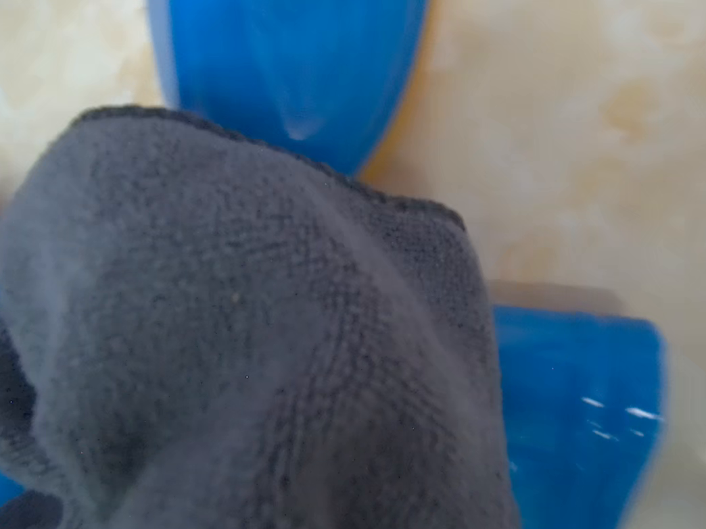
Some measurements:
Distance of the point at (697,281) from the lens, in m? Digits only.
0.111

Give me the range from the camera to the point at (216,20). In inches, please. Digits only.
4.8

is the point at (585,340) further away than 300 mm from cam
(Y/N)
N

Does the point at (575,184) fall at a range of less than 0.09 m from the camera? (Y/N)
N

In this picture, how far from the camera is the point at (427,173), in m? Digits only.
0.134

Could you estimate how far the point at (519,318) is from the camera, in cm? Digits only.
12.0

